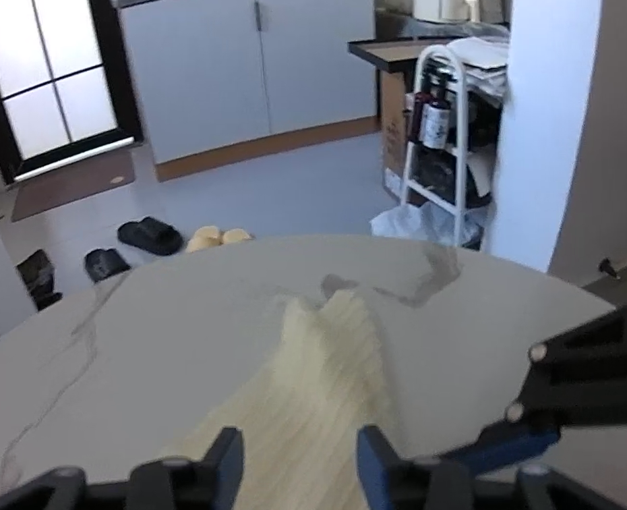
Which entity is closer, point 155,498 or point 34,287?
point 155,498

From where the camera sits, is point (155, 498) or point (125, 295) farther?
point (125, 295)

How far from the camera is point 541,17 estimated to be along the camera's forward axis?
3.021ft

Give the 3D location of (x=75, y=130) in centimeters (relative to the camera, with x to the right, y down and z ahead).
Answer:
(-114.8, -63.8, 219.0)

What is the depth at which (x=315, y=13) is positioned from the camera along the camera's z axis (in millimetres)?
1800

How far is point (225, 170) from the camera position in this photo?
2.020 m

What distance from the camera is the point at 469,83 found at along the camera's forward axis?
3.668 ft

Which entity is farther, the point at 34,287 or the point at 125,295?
the point at 34,287

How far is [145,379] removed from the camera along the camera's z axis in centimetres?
26.1

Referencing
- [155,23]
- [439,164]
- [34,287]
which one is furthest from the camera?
[155,23]

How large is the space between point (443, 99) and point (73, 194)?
159.8 centimetres

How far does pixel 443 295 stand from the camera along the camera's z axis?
12.07 inches

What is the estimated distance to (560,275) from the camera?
47.88 inches

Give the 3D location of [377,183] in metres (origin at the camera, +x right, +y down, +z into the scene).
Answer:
(0.242, -0.274, 1.885)

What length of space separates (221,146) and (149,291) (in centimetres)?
175.2

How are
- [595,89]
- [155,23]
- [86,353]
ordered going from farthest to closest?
[155,23] → [595,89] → [86,353]

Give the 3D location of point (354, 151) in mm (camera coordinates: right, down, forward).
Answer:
(177, -446, 2108)

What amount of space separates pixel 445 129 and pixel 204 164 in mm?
1120

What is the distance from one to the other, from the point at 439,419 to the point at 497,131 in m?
1.142

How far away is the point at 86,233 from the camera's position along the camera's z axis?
5.782 feet

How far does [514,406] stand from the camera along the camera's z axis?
17.7 cm

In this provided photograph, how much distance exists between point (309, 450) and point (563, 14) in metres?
1.027
